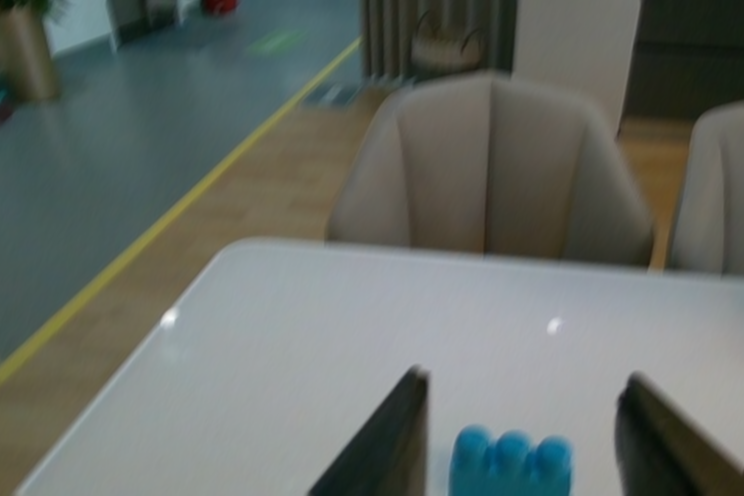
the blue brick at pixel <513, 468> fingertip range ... 39 centimetres.
